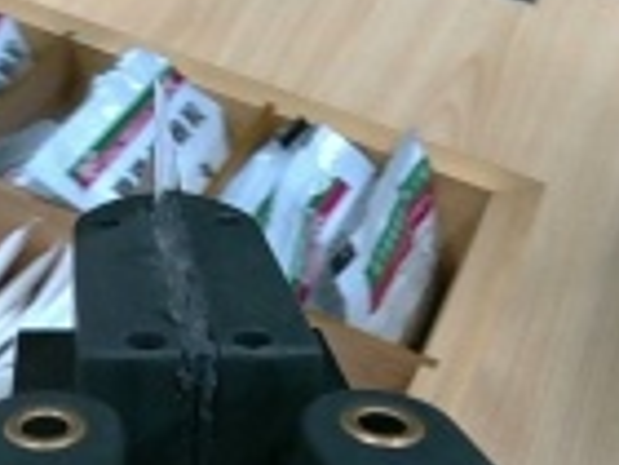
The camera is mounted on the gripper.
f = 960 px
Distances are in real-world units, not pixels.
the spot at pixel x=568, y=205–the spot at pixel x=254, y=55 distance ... 147 mm
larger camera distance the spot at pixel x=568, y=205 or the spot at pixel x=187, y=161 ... The spot at pixel x=568, y=205
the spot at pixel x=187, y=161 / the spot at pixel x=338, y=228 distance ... 47 mm
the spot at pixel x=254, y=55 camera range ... 443 mm
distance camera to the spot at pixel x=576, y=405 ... 334 mm
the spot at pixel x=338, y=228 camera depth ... 278 mm
